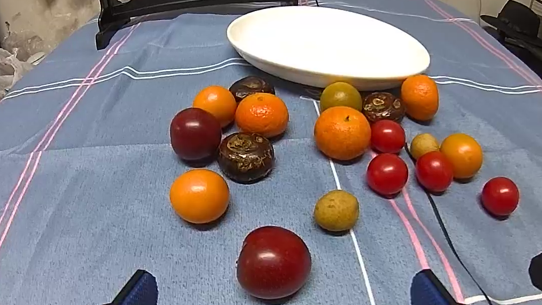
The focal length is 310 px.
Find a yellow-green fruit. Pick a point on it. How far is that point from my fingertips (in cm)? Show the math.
Where the fingertips would meet: pixel (282, 267), depth ≈ 13.1 cm
Yellow-green fruit: pixel (336, 211), depth ≈ 18.3 cm
Forward = object depth - fingertip depth = 18.3 - 13.1 = 5.2 cm
Right of the fingertips ≈ 3.2 cm
Down from the fingertips ≈ -2.0 cm
Straight-line distance = √(forward² + right² + down²) = √(5.2² + 3.2² + (-2.0)²) = 6.4 cm
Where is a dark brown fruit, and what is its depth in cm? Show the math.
Location: (247, 154)
Edge pixels: (218, 157), (274, 157)
Span in the image = 274 - 218 = 56 px
Actual span ≈ 4.0 cm
Distance from the camera = focal length × actual span / span in the image = 310 × 4.0 / 56 = 22.1 cm
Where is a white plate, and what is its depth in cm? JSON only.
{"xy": [308, 45], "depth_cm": 38.9}
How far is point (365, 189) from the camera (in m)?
0.222
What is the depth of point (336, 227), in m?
0.186
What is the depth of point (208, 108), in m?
0.244
